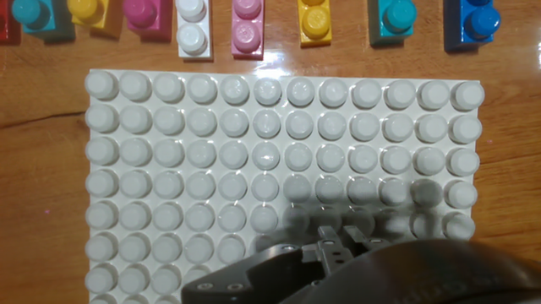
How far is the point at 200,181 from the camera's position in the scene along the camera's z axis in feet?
1.21

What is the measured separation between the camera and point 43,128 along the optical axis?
1.316 ft

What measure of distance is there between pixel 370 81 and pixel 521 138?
17.8cm

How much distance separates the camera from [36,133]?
0.40 m

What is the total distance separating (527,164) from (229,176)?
310 millimetres

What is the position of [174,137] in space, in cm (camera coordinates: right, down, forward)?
(-10.0, -1.6, 37.5)

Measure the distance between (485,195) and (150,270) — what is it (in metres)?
0.35

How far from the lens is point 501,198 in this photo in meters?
0.40

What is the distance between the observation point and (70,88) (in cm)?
39.9

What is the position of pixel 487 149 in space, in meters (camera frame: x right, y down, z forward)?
(0.221, -0.005, 0.401)

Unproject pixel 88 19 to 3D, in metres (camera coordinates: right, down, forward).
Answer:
(-0.171, -0.123, 0.349)

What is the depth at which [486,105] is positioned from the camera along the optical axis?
0.40 meters

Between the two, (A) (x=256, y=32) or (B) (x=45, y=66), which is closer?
(A) (x=256, y=32)

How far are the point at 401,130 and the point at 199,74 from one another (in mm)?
199

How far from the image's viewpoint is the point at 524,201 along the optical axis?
0.40m

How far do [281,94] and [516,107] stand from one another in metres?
0.25

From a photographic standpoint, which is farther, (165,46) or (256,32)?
(165,46)

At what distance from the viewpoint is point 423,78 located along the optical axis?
0.40 m

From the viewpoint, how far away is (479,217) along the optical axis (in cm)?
40.6

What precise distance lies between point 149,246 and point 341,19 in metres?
0.30

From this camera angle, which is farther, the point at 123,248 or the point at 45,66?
the point at 45,66
